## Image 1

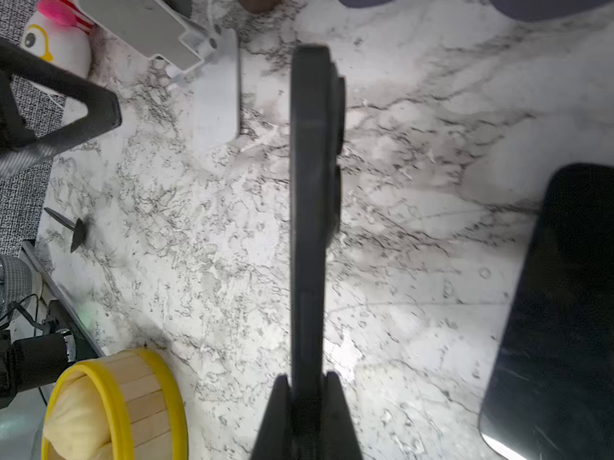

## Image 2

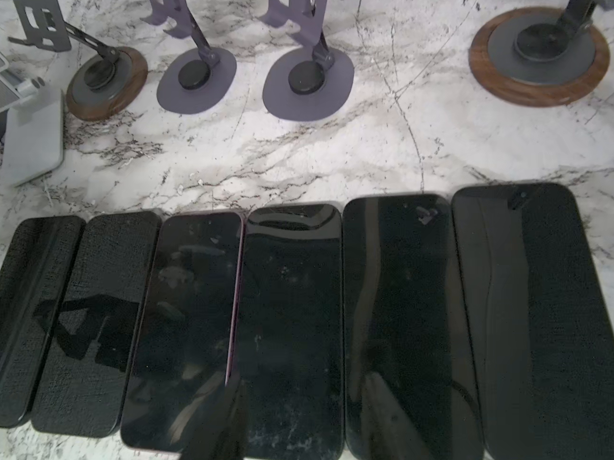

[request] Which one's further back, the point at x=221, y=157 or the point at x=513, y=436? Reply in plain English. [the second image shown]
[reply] That would be the point at x=221, y=157.
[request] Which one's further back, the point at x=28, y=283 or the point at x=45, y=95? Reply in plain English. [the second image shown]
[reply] The point at x=45, y=95 is the more distant one.
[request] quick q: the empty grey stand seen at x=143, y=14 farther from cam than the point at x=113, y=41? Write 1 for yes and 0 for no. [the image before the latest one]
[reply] 0
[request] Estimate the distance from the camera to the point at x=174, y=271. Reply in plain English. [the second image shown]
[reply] Around 23.4 cm.
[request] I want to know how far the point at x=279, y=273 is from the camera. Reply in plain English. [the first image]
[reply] Approximately 26.8 cm.
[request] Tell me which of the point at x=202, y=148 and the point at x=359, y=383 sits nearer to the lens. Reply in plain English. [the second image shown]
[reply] The closer one is the point at x=359, y=383.
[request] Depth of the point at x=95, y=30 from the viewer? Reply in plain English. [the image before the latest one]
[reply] Roughly 50.4 cm from the viewpoint.
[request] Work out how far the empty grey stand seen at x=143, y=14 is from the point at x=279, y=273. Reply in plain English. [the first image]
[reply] Estimated: 22.6 cm.
